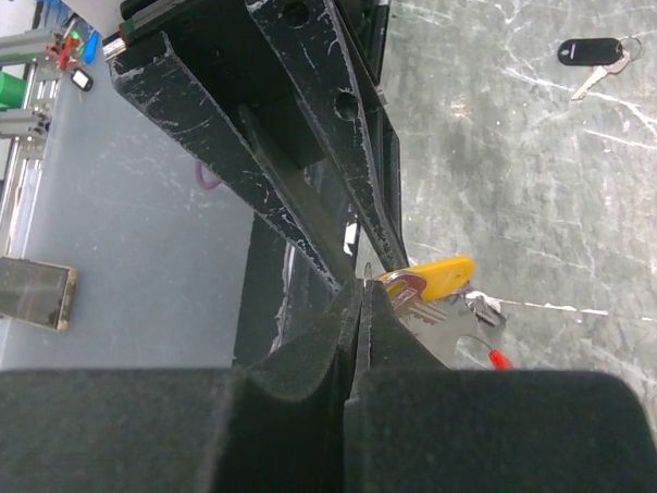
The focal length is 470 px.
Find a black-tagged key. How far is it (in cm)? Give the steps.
Position in the image: (590, 51)
Opposite edges: (557, 52), (621, 52)
Span in the image = 621 - 557 = 64 px
Actual span ≈ 4.9 cm
Distance from the camera = focal length * actual span / span in the image = 470 * 4.9 / 64 = 36.0 cm
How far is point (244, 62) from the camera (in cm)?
15.8
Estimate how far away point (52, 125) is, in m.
0.66
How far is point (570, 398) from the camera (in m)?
0.03
